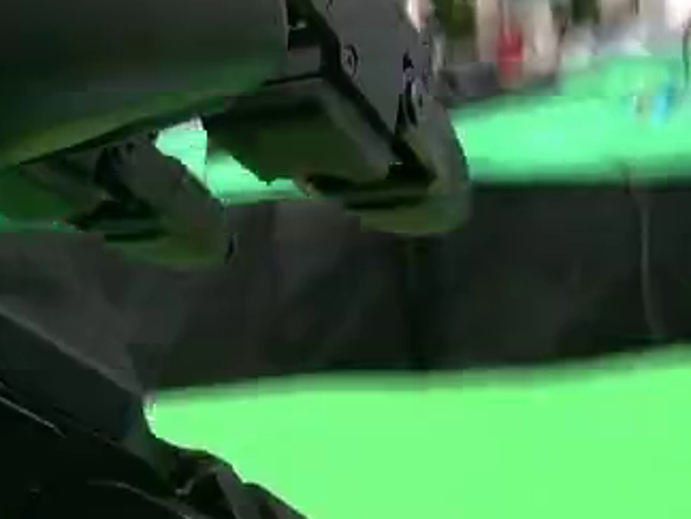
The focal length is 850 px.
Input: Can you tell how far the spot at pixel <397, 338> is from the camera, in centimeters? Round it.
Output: It's roughly 90 cm from the lens.
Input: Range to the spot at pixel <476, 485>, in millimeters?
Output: Roughly 426 mm from the viewpoint.
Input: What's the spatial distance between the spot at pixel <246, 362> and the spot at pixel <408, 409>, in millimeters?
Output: Straight line: 434 mm.
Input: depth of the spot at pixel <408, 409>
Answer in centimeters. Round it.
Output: The depth is 52 cm.
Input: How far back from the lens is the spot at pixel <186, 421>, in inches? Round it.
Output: Looks like 22 in.
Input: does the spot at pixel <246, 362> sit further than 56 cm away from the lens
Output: Yes.
